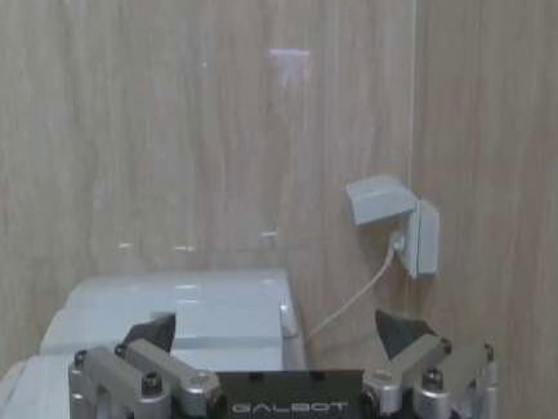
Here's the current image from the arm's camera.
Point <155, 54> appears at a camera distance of 83.5 cm.
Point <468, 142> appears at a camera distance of 65.8 cm.
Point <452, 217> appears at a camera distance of 71.5 cm.
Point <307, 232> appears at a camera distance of 91.4 cm.
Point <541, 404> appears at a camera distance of 50.1 cm.
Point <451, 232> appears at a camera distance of 72.2 cm.
